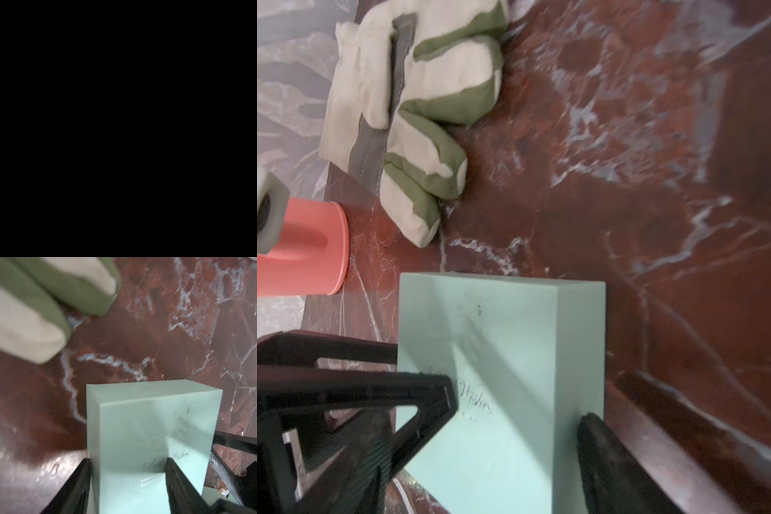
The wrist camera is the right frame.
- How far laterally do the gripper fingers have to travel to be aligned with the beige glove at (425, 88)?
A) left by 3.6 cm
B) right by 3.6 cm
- A
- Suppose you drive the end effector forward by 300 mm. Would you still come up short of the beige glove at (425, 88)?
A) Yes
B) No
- B
